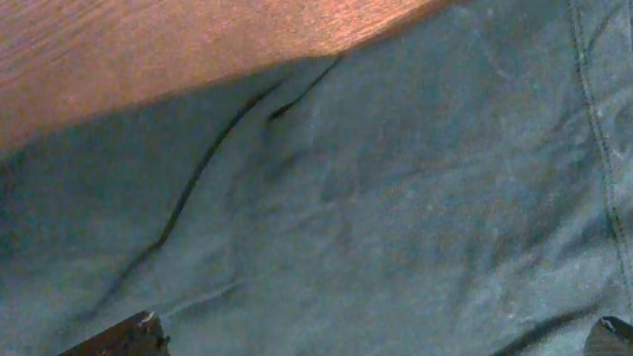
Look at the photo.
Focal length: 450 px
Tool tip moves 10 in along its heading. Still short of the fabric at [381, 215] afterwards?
No

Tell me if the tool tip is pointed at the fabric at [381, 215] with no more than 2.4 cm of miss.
No

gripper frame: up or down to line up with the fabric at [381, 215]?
Down

